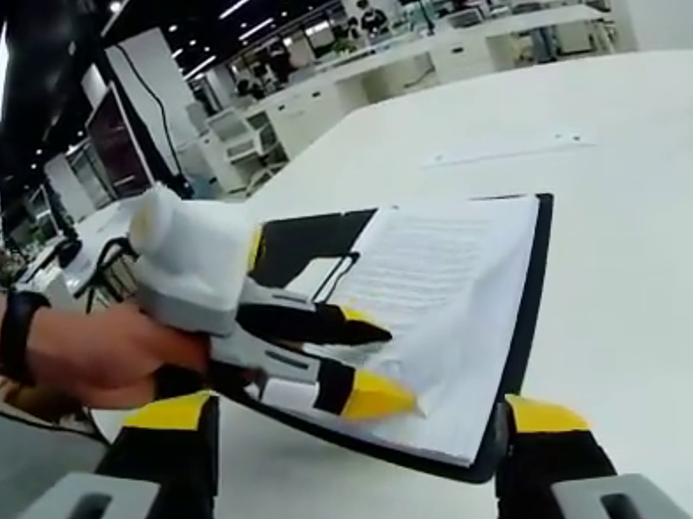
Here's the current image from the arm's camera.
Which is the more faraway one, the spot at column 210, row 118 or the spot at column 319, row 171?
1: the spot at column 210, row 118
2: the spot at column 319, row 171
1

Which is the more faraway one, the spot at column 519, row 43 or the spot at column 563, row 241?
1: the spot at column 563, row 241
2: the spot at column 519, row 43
2

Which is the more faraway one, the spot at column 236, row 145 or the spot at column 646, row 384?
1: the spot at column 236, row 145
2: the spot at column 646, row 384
1

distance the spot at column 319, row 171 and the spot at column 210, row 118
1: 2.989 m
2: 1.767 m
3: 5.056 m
1

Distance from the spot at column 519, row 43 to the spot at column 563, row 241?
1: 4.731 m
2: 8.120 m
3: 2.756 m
1

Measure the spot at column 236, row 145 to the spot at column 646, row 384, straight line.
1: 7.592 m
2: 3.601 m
2

